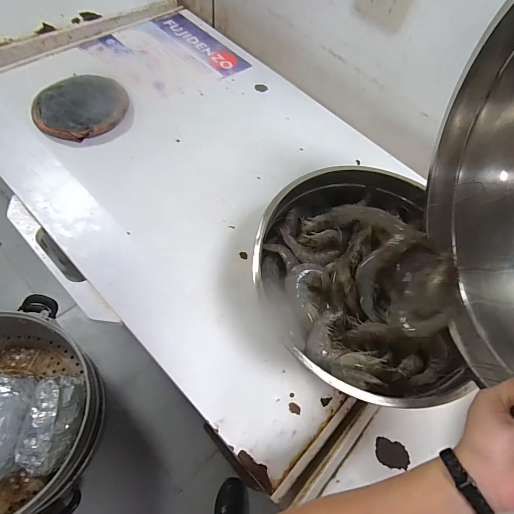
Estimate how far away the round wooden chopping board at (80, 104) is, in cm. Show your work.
Edges: (33, 123), (126, 92)
Actual size: about 20.6 cm
Size in pixels = sqrt((126 - 33)^2 + (123 - 92)^2) = 98 px
Focal length: about 330 px
Depth = focal length * actual size / size in pixels = 330 * 20.6 / 98 = 69.4 cm
